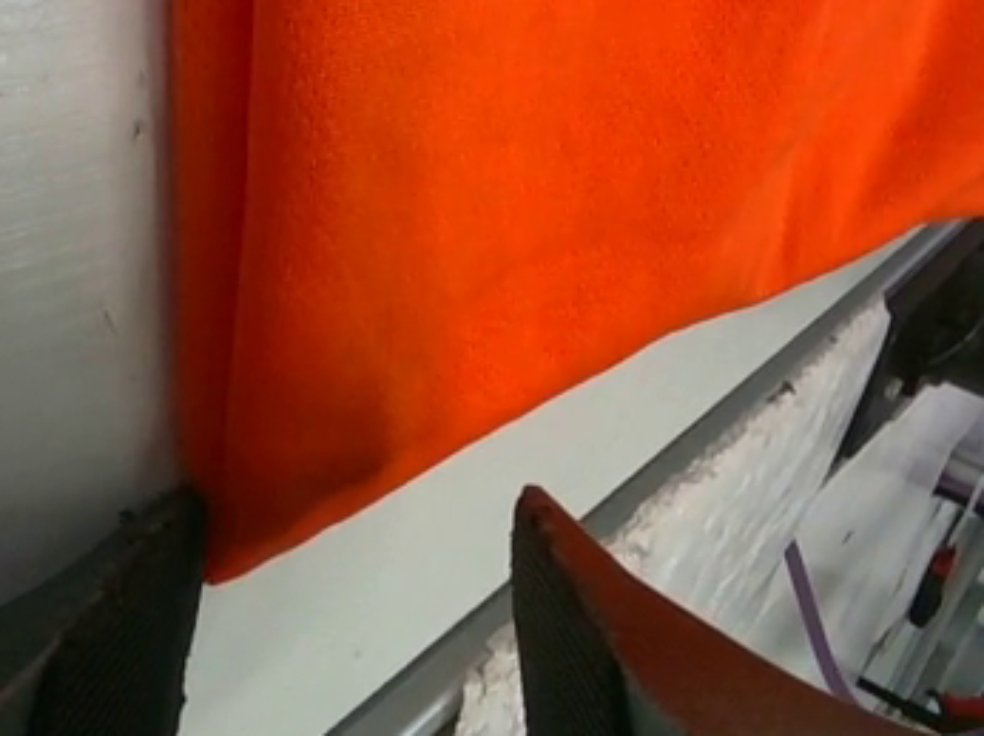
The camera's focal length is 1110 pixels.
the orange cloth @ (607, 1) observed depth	16cm
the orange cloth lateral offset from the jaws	Right 4cm
